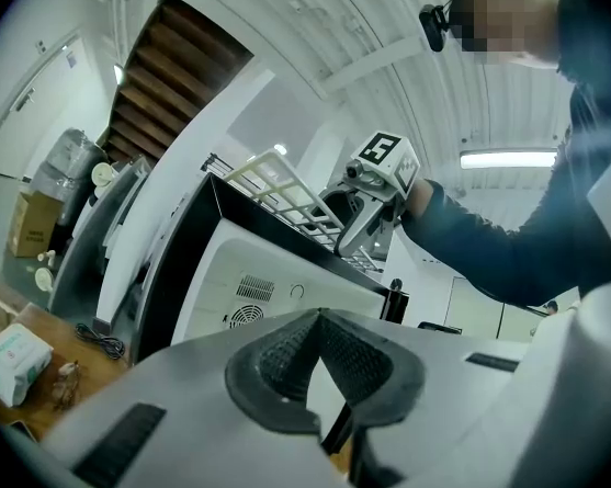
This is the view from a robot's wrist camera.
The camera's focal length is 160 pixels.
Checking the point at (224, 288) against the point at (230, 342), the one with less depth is the point at (230, 342).
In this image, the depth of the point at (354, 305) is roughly 39.0 cm.
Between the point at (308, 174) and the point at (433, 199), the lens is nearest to the point at (433, 199).
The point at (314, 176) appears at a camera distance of 125.2 cm.
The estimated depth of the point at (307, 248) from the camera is 15.9 cm.
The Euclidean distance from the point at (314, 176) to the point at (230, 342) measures 132.4 cm.
